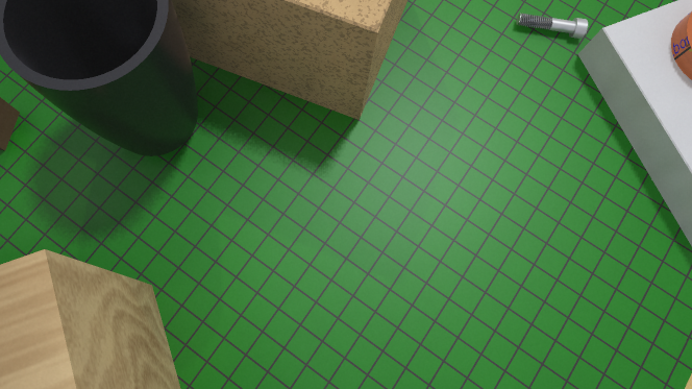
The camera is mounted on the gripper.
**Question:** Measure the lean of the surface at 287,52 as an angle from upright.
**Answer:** 0 degrees

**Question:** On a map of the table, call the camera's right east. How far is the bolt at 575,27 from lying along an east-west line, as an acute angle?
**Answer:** 9 degrees

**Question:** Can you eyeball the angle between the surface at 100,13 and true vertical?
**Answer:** 4 degrees

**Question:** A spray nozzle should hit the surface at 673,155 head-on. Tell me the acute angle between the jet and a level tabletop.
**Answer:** 1 degree

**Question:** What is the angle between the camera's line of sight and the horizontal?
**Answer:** 75 degrees

